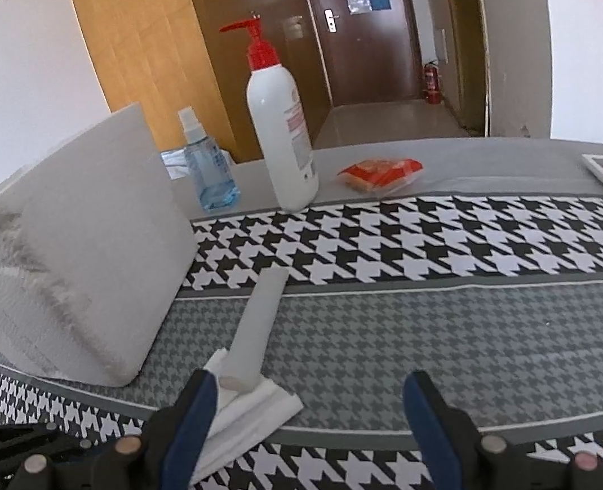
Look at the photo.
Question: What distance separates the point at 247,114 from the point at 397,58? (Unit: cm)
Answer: approx 244.0 centimetres

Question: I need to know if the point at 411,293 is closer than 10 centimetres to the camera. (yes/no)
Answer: No

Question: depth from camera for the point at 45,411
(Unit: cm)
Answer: It's roughly 20.6 centimetres from the lens.

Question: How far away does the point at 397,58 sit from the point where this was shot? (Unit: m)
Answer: 3.154 metres or so.

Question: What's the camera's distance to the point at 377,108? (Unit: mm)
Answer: Close to 3261 millimetres.

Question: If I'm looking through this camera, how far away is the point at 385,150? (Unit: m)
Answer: It's 0.436 metres away.

